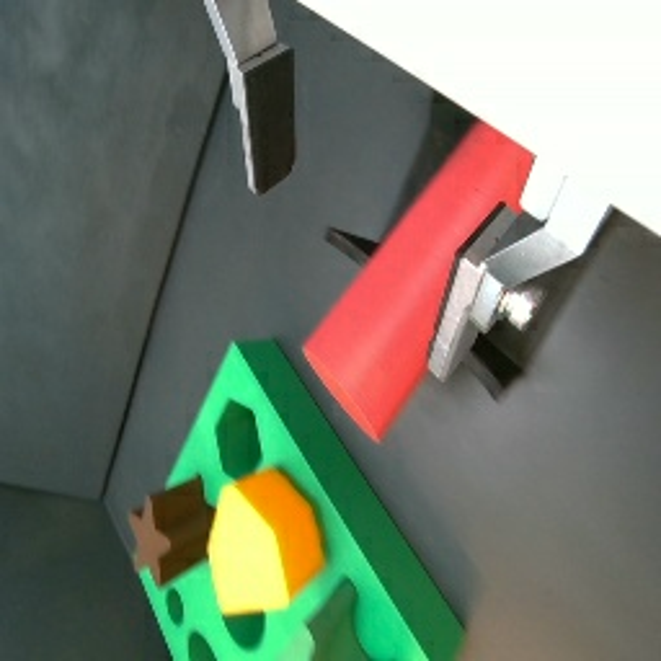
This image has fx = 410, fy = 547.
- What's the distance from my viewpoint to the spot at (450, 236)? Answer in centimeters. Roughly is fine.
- approximately 20 centimeters
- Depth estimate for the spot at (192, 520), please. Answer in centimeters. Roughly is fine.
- approximately 32 centimeters
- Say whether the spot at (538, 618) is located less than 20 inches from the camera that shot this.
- yes
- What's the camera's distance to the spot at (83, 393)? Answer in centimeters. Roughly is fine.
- approximately 48 centimeters
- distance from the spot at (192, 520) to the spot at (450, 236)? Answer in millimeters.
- approximately 257 millimeters
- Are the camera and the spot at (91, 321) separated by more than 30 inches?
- no
